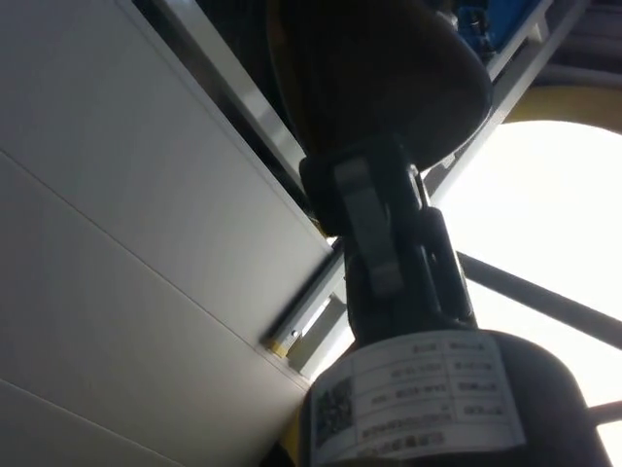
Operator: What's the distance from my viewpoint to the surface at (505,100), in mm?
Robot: It's 2054 mm away.
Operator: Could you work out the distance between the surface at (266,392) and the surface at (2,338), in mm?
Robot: About 774 mm apart.
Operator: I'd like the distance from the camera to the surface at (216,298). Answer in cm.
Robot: About 153.1 cm from the camera.
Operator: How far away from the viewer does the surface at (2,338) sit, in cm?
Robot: I'd estimate 121.3 cm.
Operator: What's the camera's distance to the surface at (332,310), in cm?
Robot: That's 172.1 cm.
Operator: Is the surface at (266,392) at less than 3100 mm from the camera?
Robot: yes
